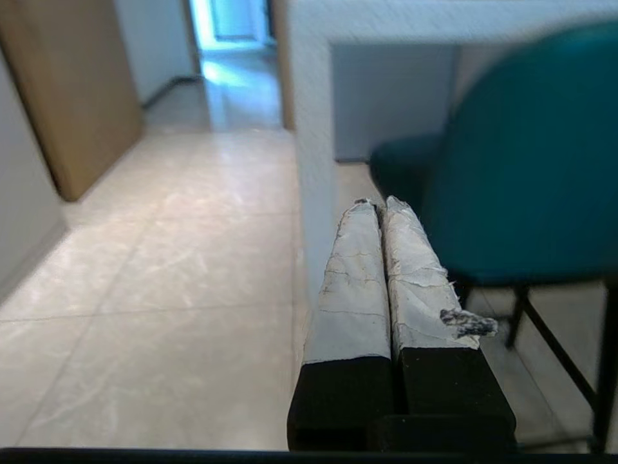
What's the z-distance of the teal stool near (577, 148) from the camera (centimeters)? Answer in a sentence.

The teal stool near (577, 148) appears at a camera distance of 38 centimeters.

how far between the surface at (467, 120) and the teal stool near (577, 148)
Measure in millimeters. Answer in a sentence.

A straight line from the surface at (467, 120) to the teal stool near (577, 148) would be 107 millimeters long.

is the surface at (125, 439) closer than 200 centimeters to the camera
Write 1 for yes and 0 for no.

1

